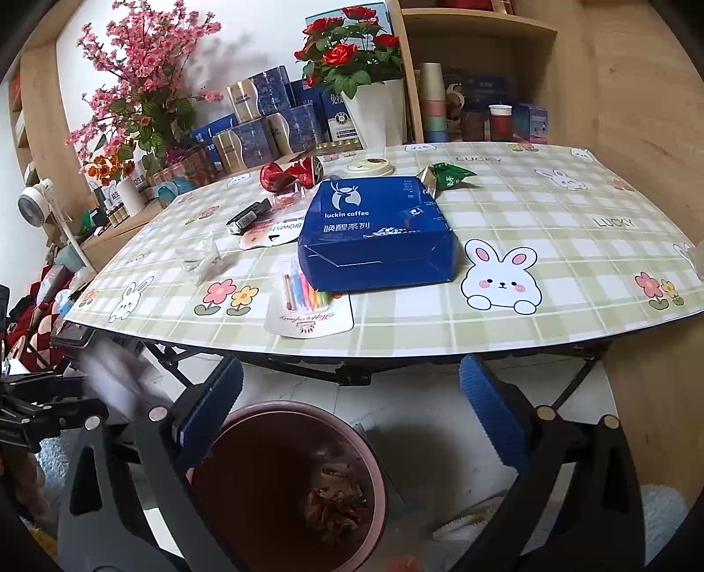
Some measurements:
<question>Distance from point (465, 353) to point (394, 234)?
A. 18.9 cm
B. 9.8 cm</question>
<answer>B</answer>
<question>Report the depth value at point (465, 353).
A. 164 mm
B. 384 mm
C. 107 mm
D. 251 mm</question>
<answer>A</answer>
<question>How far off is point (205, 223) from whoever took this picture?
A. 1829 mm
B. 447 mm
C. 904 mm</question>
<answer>B</answer>
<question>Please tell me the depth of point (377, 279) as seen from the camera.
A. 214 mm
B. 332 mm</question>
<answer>A</answer>
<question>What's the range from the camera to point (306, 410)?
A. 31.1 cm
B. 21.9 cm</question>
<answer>A</answer>
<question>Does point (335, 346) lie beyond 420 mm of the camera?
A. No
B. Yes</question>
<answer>A</answer>
